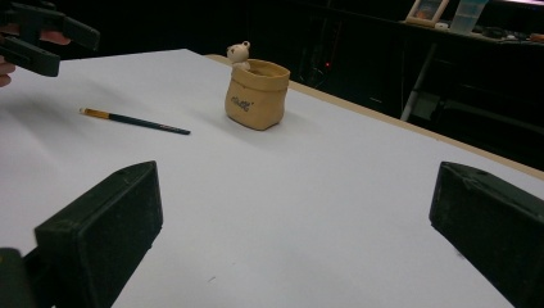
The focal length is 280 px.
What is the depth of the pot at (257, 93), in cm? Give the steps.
True span ≈ 8.0 cm
Edges: (228, 84), (287, 87)
Apparent span = √((287 − 228)² + (87 − 84)²) = 59 px
Depth = focal length × true span / apparent span = 280 × 8.0 / 59 = 38.0 cm
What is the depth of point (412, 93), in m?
1.543
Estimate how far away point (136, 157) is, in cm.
29.8
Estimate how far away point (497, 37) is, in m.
1.078
